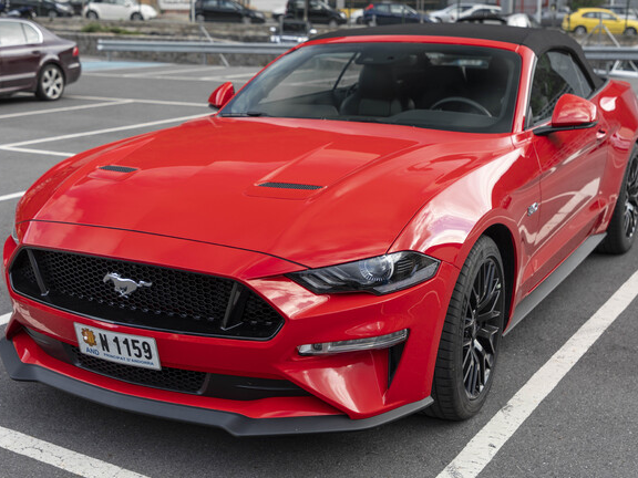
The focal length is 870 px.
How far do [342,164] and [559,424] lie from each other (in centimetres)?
136

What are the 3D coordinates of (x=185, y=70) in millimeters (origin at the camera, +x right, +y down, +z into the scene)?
(-3345, -4234, 21699)

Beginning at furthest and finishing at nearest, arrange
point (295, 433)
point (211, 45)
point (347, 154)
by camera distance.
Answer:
point (211, 45), point (347, 154), point (295, 433)

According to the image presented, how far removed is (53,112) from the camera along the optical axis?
13557 millimetres

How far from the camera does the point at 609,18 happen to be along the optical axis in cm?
3630

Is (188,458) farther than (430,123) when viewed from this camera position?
No

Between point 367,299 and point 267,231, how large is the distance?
0.42 meters

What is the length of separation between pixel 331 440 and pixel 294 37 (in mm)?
27192

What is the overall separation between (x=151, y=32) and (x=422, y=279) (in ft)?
110

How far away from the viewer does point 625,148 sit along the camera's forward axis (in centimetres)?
548

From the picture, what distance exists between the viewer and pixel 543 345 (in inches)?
170

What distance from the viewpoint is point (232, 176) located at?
3431 millimetres

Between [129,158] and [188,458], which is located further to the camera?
[129,158]

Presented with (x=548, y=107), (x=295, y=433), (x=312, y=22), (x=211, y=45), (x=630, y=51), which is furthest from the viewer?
(x=312, y=22)

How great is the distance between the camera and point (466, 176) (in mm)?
3466

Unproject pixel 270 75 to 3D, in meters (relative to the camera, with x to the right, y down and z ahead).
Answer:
(-0.28, -0.95, 5.03)

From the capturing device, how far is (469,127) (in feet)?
13.7

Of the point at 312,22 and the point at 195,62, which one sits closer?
the point at 195,62

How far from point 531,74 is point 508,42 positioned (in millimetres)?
297

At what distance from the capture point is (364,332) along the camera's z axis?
2867 millimetres

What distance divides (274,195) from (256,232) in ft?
0.92

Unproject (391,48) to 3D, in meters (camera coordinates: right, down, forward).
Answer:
(0.40, -1.06, 4.82)

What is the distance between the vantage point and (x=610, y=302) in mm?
4967
